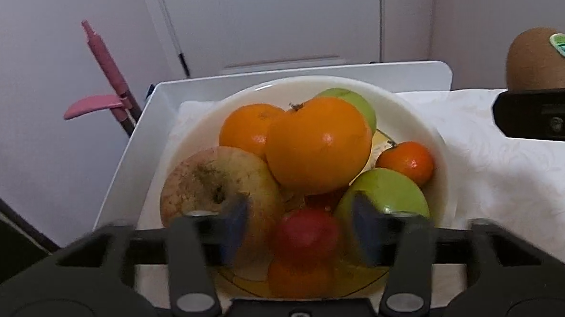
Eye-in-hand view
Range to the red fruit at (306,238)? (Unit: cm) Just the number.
17
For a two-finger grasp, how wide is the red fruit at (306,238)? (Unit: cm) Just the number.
3
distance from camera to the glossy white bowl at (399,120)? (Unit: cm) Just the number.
27
